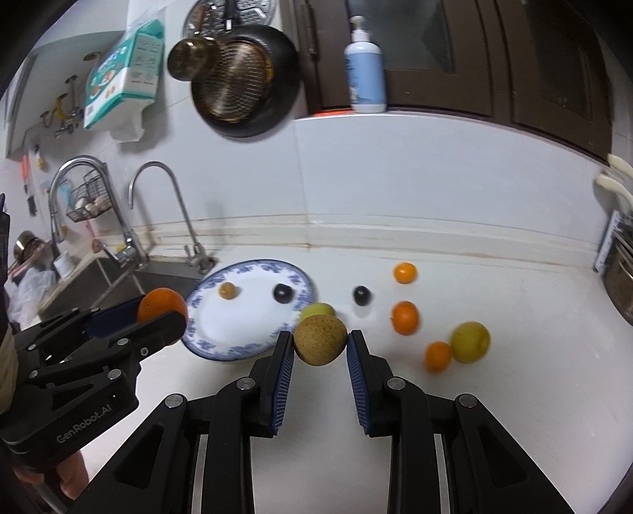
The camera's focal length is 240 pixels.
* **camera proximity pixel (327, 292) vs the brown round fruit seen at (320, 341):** The brown round fruit seen at (320, 341)
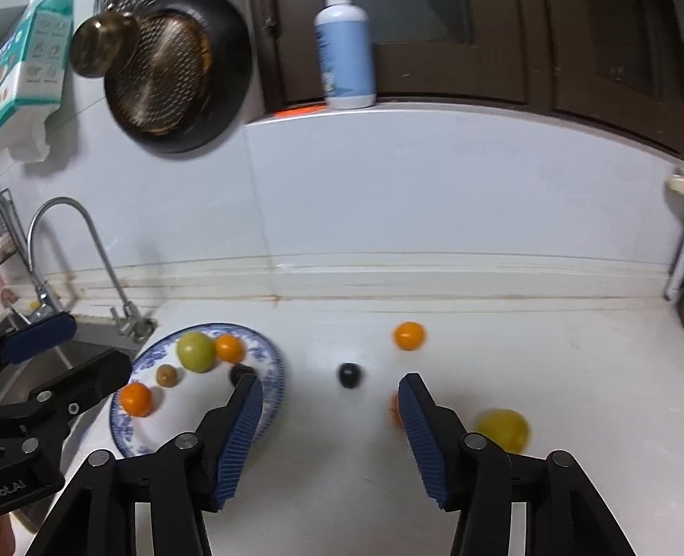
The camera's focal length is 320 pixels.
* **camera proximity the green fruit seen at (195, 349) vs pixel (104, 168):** The green fruit seen at (195, 349)
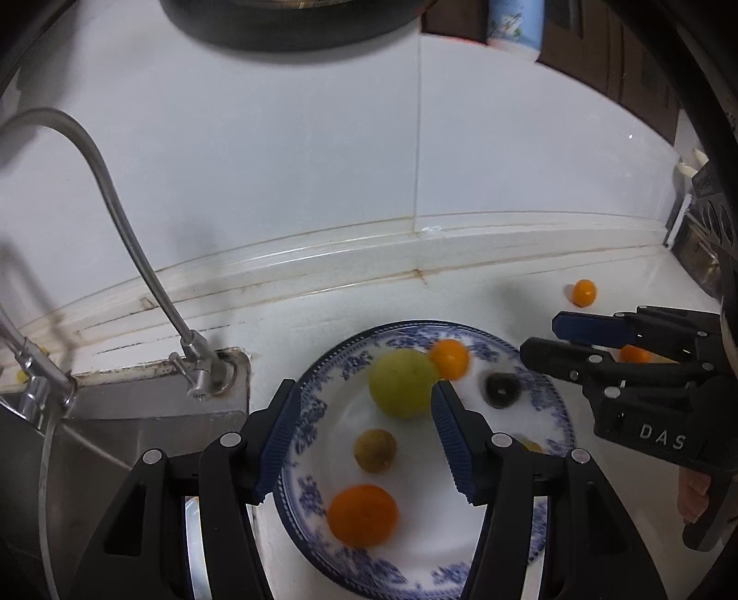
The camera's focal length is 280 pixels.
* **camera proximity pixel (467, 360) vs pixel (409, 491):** Pixel (409, 491)
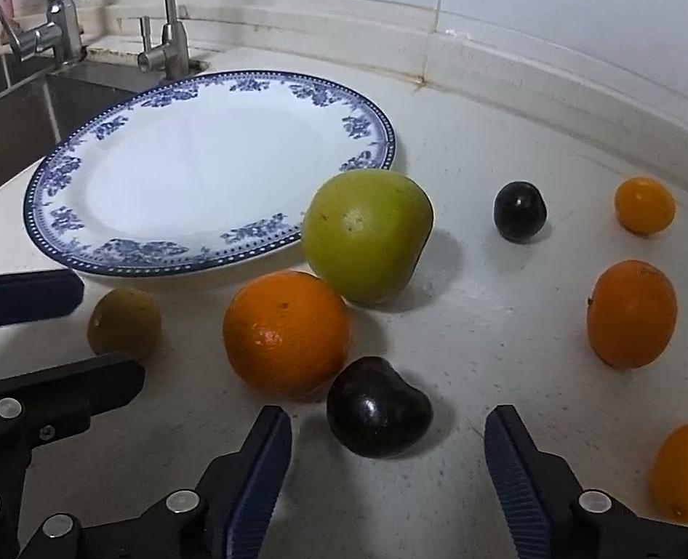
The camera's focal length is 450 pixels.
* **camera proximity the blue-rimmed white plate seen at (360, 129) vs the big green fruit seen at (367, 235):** The big green fruit
